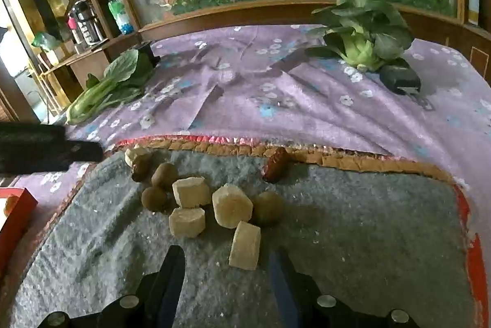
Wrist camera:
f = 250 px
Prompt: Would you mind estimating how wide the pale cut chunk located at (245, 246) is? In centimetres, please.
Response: 1.7

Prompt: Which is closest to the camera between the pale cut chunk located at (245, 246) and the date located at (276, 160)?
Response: pale cut chunk

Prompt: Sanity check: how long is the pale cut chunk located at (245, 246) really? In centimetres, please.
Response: 2.9

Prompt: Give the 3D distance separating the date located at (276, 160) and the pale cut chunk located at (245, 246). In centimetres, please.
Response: 8.5

